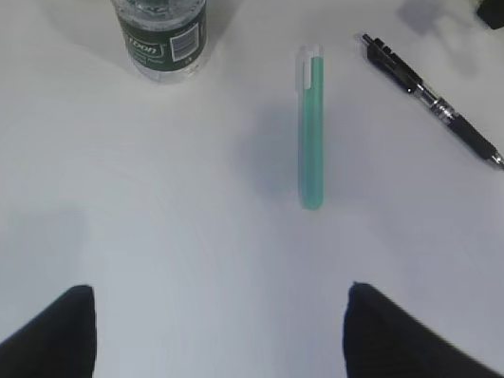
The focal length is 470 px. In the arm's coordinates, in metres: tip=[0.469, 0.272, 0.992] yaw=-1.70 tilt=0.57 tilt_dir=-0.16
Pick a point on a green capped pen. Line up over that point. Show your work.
Green capped pen: pixel (312, 125)
Going straight down, the gripper lands at: (209, 299)
Error right in the picture: about 0.076 m
Error up in the picture: about 0.128 m
Picture right, in the arm's axes = (cos(yaw), sin(yaw)) = (cos(-1.70), sin(-1.70)) = (-0.129, -0.992)
Picture up, in the arm's axes = (-sin(yaw), cos(yaw)) = (0.992, -0.129)
Move = error right * picture right + error up * picture up = 0.076 * (-0.129, -0.992) + 0.128 * (0.992, -0.129) = (0.117, -0.092) m
Goal = tip + move = (0.469, 0.272) + (0.117, -0.092) = (0.586, 0.180) m
Distance to move = sqrt(0.117^2 + (-0.092)^2) = 0.149 m
Lined up already (within 0.02 m)? 0.149 >= 0.02, so no
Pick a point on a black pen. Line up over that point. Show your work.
Black pen: pixel (434, 101)
Going straight down, the gripper lands at: (209, 299)
Error right in the picture: about 0.169 m
Error up in the picture: about 0.149 m
Picture right, in the arm's axes = (cos(yaw), sin(yaw)) = (cos(-1.70), sin(-1.70)) = (-0.129, -0.992)
Picture up, in the arm's axes = (-sin(yaw), cos(yaw)) = (0.992, -0.129)
Move = error right * picture right + error up * picture up = 0.169 * (-0.129, -0.992) + 0.149 * (0.992, -0.129) = (0.126, -0.187) m
Goal = tip + move = (0.469, 0.272) + (0.126, -0.187) = (0.595, 0.085) m
Distance to move = sqrt(0.126^2 + (-0.187)^2) = 0.225 m
Lined up already (within 0.02 m)? 0.225 >= 0.02, so no
